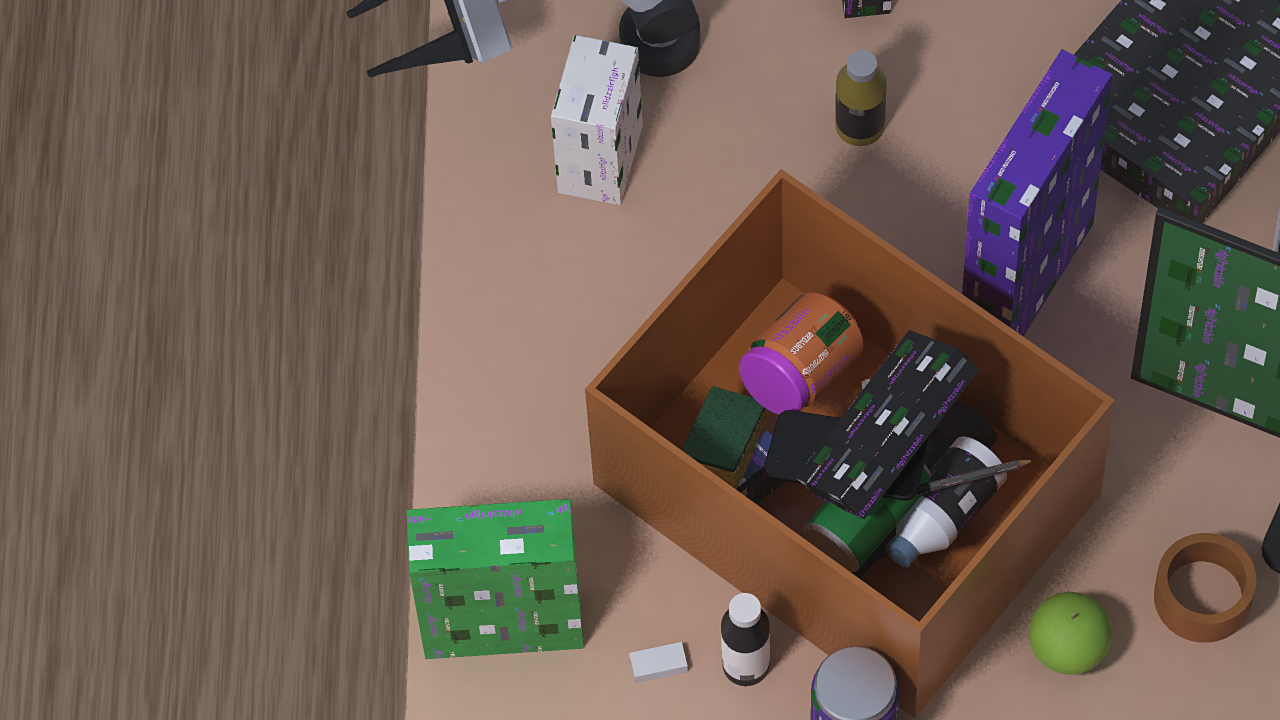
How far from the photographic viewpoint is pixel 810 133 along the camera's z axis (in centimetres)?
479.8

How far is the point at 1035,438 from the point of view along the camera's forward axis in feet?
15.082

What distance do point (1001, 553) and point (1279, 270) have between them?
40.1cm

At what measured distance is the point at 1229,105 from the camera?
4733mm

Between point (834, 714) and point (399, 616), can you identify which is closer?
point (834, 714)

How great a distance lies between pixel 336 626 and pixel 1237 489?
48.71 inches

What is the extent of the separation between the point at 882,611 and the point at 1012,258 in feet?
1.239

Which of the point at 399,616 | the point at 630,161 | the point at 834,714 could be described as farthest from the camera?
the point at 399,616

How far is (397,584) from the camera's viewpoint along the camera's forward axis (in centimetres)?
542.0

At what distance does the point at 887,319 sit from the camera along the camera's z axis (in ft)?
15.160

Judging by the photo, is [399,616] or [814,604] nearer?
[814,604]

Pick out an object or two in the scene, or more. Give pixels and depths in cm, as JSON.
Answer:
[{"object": "block", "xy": [658, 662], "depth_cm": 453.3}, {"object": "bottle", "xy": [860, 100], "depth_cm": 470.7}]

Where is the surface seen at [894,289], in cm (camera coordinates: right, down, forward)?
(24.7, -6.8, 455.1)

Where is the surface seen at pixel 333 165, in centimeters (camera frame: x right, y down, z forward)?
(-37.0, -23.5, 566.0)

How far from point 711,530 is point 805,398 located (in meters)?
0.156

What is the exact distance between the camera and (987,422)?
4.588 meters

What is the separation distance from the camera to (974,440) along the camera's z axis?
452.6 centimetres

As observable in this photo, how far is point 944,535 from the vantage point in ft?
14.739
